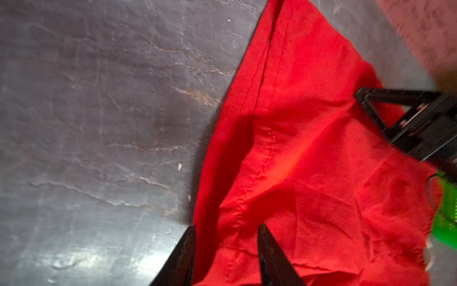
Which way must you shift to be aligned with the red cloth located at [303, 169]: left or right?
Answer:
With the gripper as reference, the red cloth located at [303, 169] sits to the right.
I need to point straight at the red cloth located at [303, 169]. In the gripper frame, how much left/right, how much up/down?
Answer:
Aligning the claw with the red cloth located at [303, 169] in the gripper's frame takes 9.2 cm to the right and 2.4 cm down.
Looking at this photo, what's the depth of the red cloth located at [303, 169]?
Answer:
The red cloth located at [303, 169] appears at a camera distance of 18.8 cm.
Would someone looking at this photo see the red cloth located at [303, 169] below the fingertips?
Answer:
No.
